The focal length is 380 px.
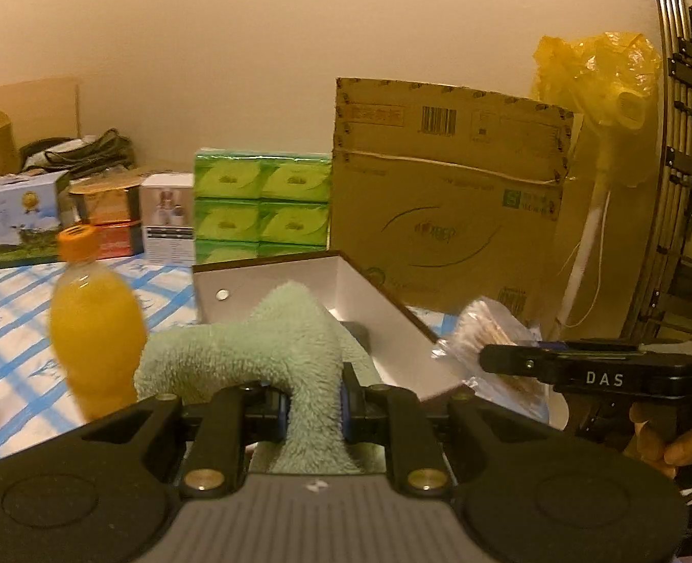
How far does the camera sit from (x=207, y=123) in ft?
4.220

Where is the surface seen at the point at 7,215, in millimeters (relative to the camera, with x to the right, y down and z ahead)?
(-786, -155, 617)

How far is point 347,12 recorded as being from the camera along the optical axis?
995 mm

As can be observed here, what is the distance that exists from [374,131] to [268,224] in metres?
0.265

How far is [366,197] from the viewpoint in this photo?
650 millimetres

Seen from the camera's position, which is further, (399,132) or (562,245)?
(562,245)

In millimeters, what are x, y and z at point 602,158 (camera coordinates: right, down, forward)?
(620, -287, 724)

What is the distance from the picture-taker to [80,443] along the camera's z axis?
57 mm

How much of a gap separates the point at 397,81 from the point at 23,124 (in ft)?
5.468

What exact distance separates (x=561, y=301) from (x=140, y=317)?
1.026 metres

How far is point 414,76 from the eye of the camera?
103.5 centimetres

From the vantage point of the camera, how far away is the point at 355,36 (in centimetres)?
102.6

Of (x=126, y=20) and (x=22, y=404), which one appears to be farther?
(x=126, y=20)

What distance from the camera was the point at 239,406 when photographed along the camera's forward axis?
3.62 inches

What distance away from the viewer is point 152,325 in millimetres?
569

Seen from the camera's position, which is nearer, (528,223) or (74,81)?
(528,223)

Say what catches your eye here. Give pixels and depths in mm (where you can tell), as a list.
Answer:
- open brown box (378, 301): 536 mm
- orange juice bottle (95, 327): 236 mm
- fluffy green sock (276, 342)

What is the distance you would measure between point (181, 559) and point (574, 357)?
0.195m
